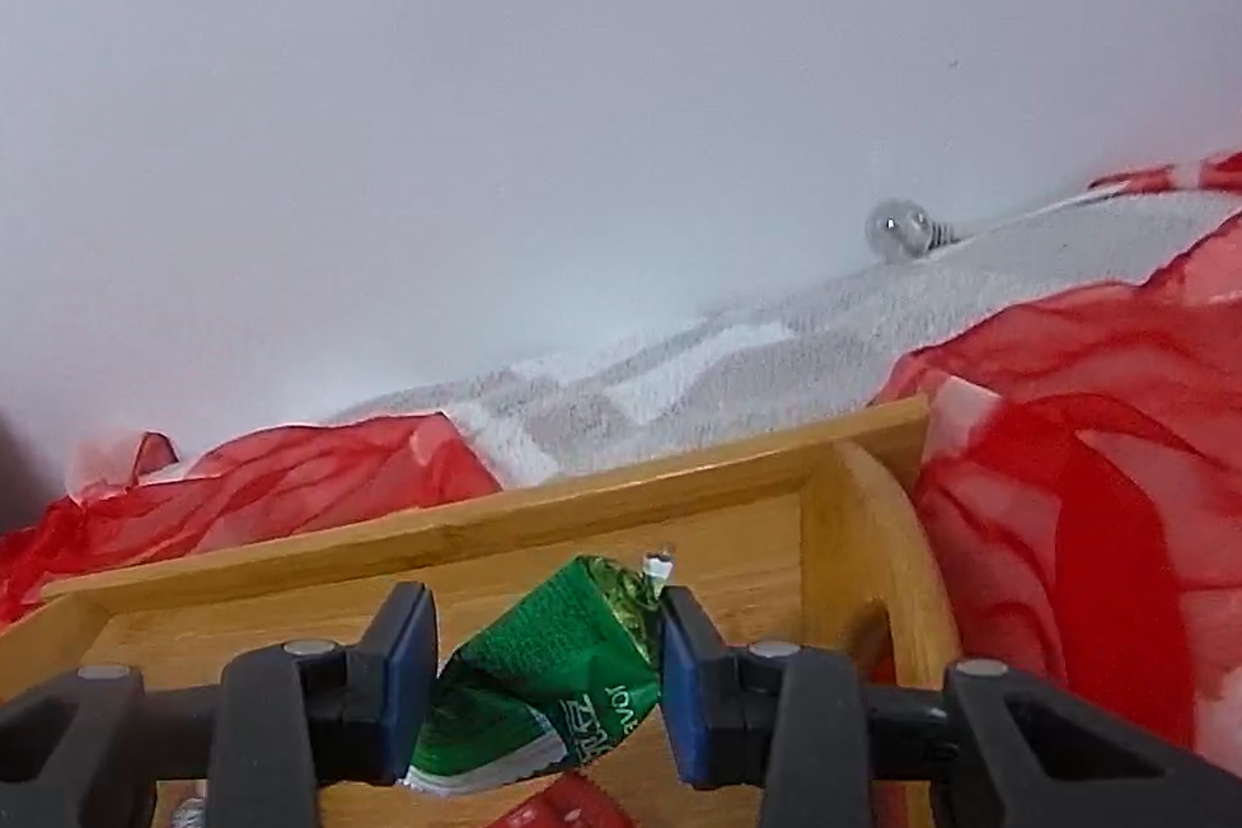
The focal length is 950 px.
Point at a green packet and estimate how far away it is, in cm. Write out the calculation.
Position in the image: (557, 681)
Edge pixels: (497, 621), (602, 754)
Apparent span = sqrt((602 - 497)^2 + (754 - 621)^2) = 169 px
Real span ≈ 2.5 cm
Depth = focal length * real span / apparent span = 950 * 2.5 / 169 = 14.1 cm
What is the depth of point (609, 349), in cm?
50.2
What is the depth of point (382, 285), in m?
0.518
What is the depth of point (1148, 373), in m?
0.255
